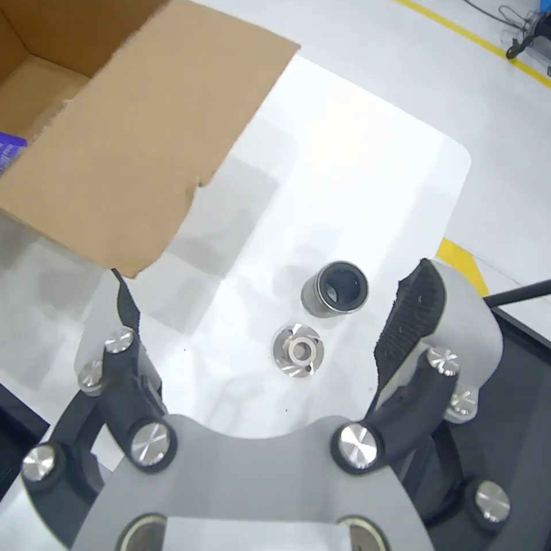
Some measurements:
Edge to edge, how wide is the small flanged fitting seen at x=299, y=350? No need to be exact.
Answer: 2 inches
